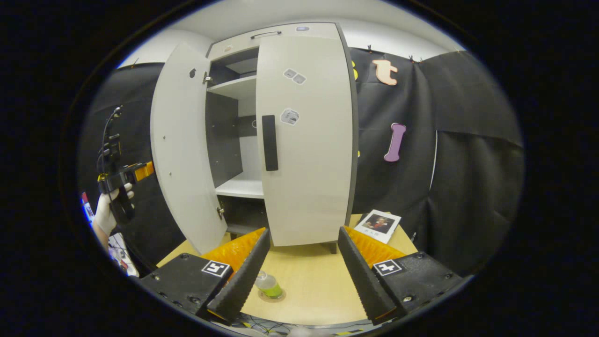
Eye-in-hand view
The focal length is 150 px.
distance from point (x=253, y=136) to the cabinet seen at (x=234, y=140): 10.0 centimetres
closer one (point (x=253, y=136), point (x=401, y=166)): point (x=253, y=136)
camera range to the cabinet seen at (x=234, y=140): 65.5 centimetres
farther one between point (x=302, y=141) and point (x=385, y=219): point (x=385, y=219)
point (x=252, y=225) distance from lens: 62.5 centimetres
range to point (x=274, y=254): 58.5 centimetres
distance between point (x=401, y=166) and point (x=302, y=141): 86.2 centimetres
